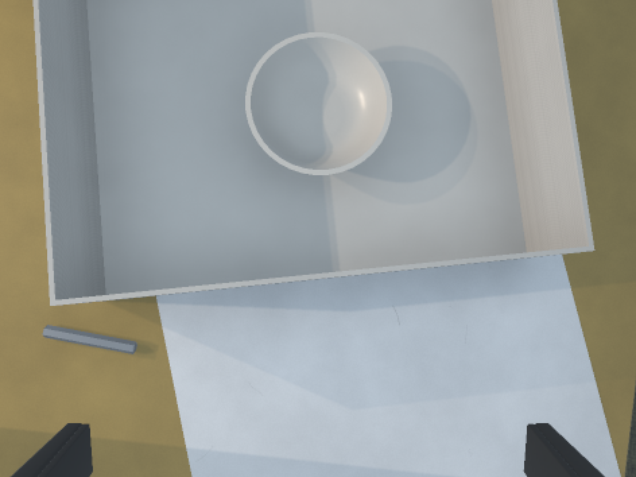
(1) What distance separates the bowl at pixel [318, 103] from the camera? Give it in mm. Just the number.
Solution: 301
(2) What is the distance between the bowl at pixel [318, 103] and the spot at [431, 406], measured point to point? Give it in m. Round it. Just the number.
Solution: 0.19
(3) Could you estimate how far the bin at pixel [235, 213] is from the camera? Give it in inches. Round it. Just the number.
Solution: 12
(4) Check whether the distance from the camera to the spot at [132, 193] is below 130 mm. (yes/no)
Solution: no
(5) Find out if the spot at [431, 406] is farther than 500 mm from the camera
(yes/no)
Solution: no
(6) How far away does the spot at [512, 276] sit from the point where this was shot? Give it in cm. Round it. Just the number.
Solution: 30
